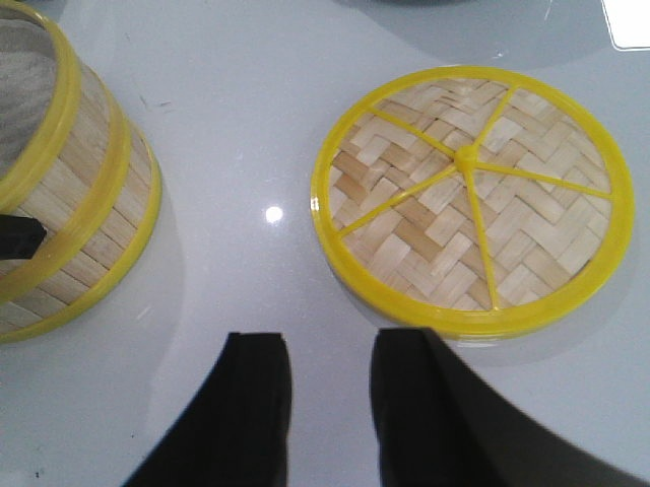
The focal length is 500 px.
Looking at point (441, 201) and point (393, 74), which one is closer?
point (441, 201)

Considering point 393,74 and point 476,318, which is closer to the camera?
point 476,318

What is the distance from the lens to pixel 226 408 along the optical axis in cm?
7.9

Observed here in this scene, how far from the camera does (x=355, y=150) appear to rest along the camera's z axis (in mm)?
378

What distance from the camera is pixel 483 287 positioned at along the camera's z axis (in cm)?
31.6

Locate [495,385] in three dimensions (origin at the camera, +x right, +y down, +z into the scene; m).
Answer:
(0.107, 0.095, 0.312)

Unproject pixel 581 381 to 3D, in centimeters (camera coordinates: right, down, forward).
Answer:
(15.8, 9.2, 30.7)

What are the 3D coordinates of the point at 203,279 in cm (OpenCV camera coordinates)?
(-8.8, 3.6, 37.3)

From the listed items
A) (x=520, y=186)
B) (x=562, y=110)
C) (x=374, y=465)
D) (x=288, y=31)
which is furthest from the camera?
(x=288, y=31)

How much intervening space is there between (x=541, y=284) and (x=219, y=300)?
0.714ft

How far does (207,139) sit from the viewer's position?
1.427ft

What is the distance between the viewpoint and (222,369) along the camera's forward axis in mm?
89

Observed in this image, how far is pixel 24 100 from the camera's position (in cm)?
34.8

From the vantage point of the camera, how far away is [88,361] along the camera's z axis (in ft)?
1.165

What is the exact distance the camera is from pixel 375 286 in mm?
331

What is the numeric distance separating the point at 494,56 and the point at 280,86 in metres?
0.188

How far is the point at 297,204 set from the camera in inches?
15.48

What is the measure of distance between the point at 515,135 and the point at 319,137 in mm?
154

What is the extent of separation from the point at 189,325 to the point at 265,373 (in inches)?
11.31

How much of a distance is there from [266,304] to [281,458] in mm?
281

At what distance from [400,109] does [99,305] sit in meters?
0.272

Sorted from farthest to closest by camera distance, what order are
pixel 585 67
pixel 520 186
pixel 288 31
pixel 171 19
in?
pixel 171 19 → pixel 288 31 → pixel 585 67 → pixel 520 186
